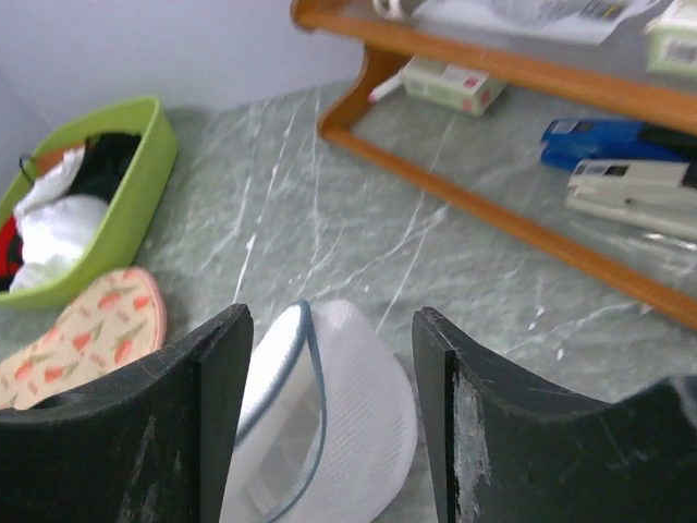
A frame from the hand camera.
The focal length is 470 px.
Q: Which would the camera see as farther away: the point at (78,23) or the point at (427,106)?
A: point at (78,23)
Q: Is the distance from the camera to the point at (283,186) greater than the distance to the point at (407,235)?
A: yep
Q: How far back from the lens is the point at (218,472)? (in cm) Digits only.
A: 11.3
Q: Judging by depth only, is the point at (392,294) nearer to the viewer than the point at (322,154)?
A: yep
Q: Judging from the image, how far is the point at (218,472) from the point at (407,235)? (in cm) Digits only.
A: 39.9
